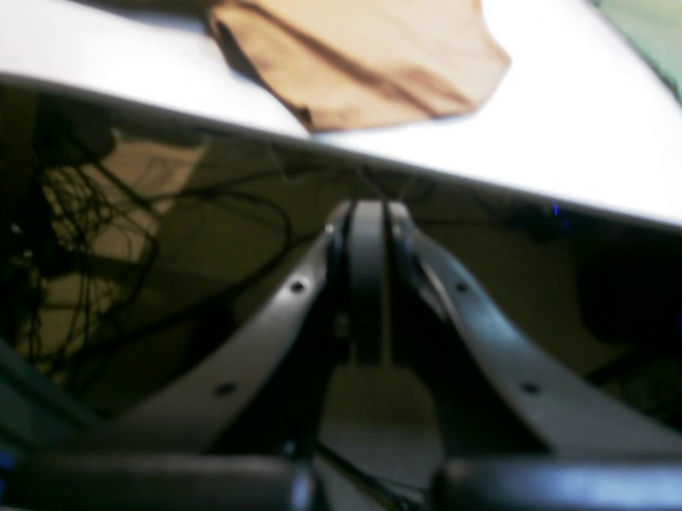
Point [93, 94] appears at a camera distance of 226 mm.
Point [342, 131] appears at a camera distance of 246 mm.
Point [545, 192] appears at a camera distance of 253 mm.
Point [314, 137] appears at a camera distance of 235 mm.
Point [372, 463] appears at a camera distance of 846 mm.
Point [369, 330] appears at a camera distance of 95 mm.
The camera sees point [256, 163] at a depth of 1475 mm.
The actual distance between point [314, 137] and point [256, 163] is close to 1302 mm.
